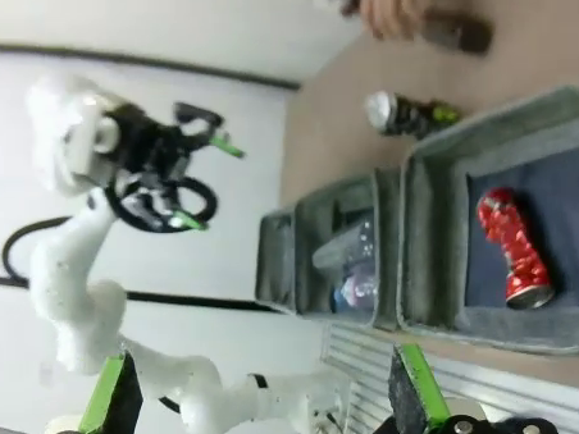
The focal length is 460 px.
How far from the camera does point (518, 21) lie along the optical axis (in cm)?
49.3

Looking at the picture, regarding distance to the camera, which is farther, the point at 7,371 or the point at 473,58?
the point at 7,371

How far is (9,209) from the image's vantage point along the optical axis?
55.83 inches

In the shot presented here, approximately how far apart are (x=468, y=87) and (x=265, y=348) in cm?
124.9

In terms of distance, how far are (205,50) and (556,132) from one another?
1.592 m

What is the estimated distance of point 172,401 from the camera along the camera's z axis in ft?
3.210

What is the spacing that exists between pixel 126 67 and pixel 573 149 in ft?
5.610

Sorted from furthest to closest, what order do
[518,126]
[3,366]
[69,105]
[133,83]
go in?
[133,83] → [3,366] → [69,105] → [518,126]

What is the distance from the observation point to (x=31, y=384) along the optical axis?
1509 mm

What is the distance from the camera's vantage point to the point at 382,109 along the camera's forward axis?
563mm

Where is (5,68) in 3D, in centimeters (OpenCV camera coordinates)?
(-110.3, -59.6, 153.2)

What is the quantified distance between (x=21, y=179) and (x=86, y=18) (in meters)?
0.657

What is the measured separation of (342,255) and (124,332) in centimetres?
104.0

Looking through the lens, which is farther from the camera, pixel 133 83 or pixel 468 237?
pixel 133 83

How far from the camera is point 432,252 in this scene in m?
0.549

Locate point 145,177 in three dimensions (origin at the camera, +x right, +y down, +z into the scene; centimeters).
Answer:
(-17.2, -4.8, 54.1)

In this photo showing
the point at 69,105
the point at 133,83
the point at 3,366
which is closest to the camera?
the point at 69,105

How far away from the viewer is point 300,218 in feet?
2.857

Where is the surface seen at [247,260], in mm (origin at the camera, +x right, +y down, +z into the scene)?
(-146, 154, 1640)

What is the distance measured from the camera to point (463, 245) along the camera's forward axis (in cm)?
54.9

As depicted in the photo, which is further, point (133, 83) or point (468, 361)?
point (133, 83)

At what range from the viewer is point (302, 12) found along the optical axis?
1.638 m

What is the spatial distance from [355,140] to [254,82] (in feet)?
3.786
